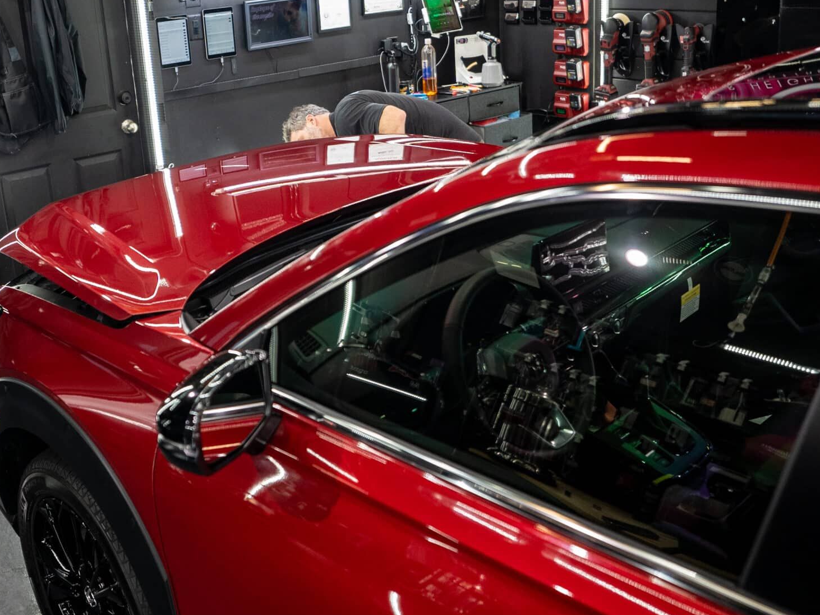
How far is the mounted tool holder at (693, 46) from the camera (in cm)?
573.8
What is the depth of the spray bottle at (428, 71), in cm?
648.4
